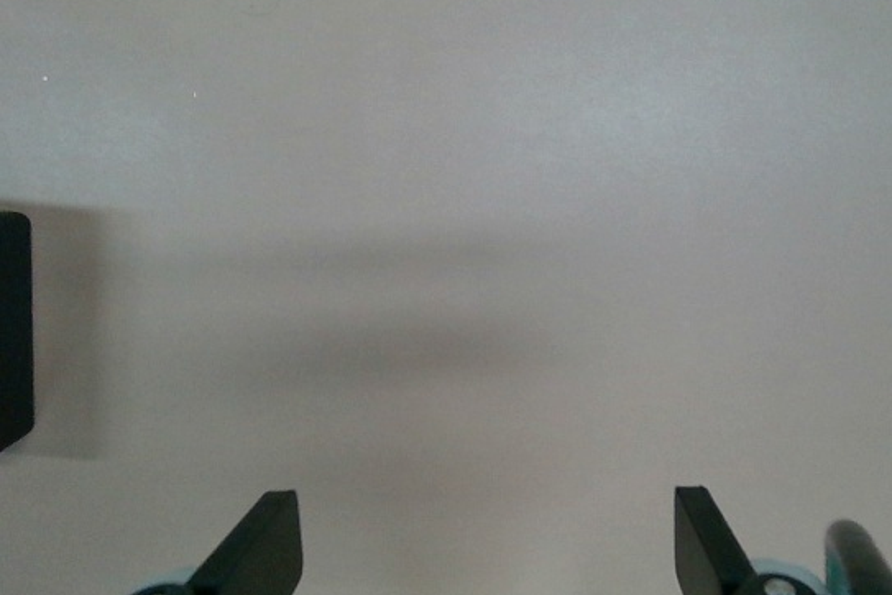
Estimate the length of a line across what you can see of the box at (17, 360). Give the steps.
Actual size ≈ 22.8 cm
Edges: (17, 212), (17, 441)
Apparent size = 441 - 212 = 229 px
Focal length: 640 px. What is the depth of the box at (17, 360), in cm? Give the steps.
Distance from the camera = focal length × actual size / apparent size = 640 × 22.8 / 229 = 63.7 cm
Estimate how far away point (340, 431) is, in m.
0.64
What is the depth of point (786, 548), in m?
0.65
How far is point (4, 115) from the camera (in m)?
0.59
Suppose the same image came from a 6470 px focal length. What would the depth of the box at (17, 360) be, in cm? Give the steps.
Distance from the camera = focal length × actual size / apparent size = 6470 × 22.8 / 229 = 644.2 cm
